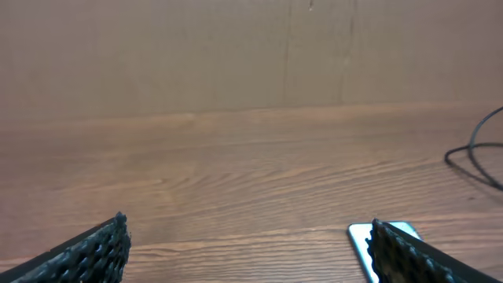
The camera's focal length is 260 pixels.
How far must the jaws travel forward to reach the level of the phone at pixel (358, 229) in cm? Leave out the unit.
15.4
What's the left-right separation from the fingertips to the phone at pixel (358, 229) in cm? Leave out the unit. Positive means left.
-12.6
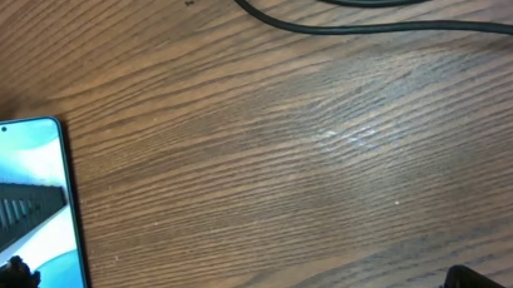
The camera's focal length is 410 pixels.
How far must the jaws travel forward to reach the level of the phone at pixel (11, 152) in cm? Leave out the unit.
18.8
What's the left-right separation from the fingertips to the phone at pixel (11, 152) in cm? Leave out the unit. Positive means left.
+17.1
